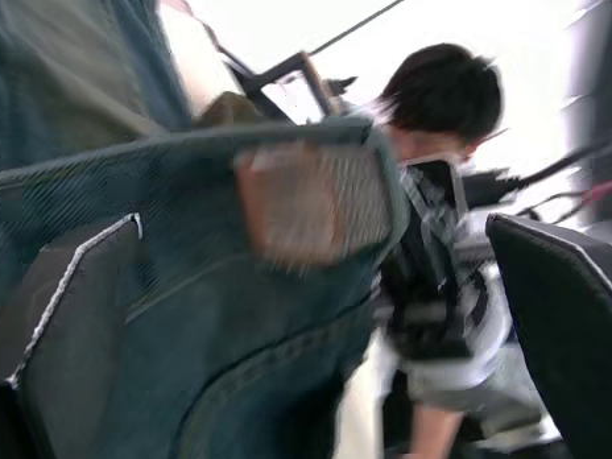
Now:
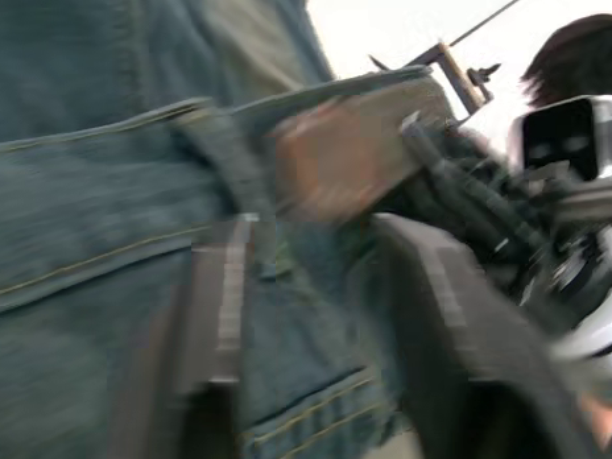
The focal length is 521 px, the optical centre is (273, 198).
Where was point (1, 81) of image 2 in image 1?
out of view
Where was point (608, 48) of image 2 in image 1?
[455, 77]
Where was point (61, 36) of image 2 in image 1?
out of view
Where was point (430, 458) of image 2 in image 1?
on the gripper
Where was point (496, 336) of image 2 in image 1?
on the gripper
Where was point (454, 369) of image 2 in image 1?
on the gripper
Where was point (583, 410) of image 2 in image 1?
on the gripper
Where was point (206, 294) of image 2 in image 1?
on the gripper
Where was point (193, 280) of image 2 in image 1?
on the gripper
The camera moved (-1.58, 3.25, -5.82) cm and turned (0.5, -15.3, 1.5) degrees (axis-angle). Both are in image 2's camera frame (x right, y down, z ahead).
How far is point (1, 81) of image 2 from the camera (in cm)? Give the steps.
Match in image 1: out of view, so can't triangulate
Estimated depth ~ 14.3 cm
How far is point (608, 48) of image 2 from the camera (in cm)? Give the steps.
Match in image 1: (455, 77)
Lens distortion: too large to triangulate
Estimated depth ~ 85.6 cm
